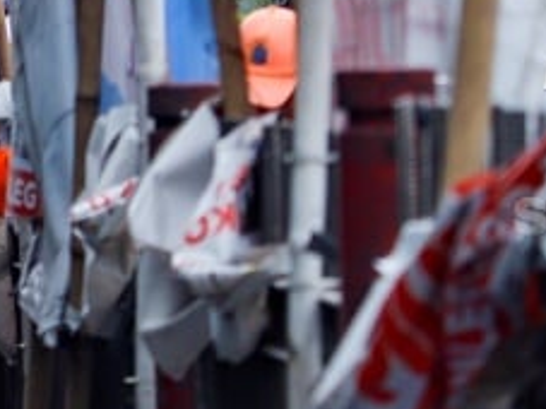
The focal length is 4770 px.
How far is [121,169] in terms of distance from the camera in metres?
8.31

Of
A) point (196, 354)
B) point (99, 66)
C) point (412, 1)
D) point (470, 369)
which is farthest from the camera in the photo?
point (99, 66)

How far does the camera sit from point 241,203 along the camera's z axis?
692 cm

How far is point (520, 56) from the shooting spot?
6002 millimetres

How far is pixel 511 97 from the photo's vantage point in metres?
6.08

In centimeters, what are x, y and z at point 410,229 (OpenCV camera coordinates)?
(15, 3, 523)

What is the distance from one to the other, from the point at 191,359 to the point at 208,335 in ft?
0.33

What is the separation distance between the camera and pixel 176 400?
26.4 ft

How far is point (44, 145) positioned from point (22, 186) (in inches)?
23.0

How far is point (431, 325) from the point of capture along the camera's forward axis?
16.5 ft

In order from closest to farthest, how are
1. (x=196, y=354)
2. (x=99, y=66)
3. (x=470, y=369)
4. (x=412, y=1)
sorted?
(x=470, y=369)
(x=412, y=1)
(x=196, y=354)
(x=99, y=66)

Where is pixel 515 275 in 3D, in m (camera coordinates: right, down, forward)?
(0.25, 0.07, 4.86)

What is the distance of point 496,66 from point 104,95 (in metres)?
3.40

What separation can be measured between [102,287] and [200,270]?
64.0 inches

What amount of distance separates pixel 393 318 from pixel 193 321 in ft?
7.48

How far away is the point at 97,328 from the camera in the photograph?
28.2 feet

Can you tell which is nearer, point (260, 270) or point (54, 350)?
point (260, 270)

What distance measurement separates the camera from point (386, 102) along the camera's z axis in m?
6.06

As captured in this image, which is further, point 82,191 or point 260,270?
point 82,191

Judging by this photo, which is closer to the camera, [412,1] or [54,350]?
[412,1]

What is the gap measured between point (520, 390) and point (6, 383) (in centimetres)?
678

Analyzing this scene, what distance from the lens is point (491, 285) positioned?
488 cm

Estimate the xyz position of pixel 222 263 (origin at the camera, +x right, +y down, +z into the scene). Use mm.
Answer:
(-72, 84, 6802)
